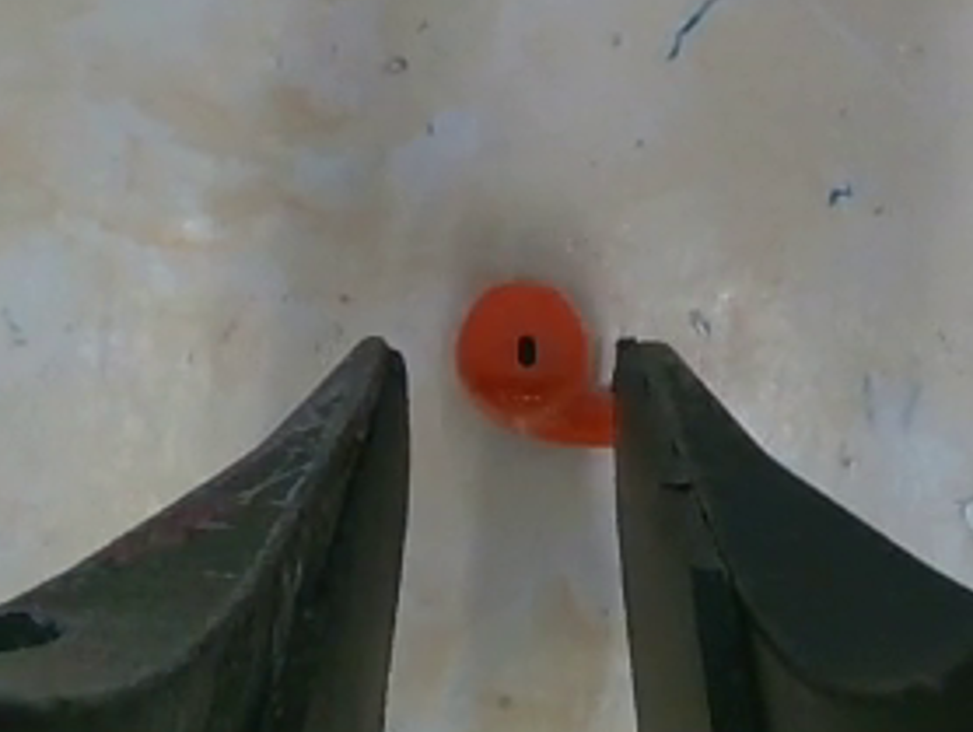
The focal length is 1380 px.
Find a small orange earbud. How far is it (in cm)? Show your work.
Position in the image: (526, 344)
Endpoints: (497, 285), (556, 443)
Apparent size = sqrt((556 - 497)**2 + (443 - 285)**2) = 169 px
True size ~ 2.0 cm
Depth = focal length * true size / apparent size = 1380 * 2.0 / 169 = 16.3 cm
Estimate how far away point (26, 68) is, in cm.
15.8
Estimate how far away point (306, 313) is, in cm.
16.3
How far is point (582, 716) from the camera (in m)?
0.169
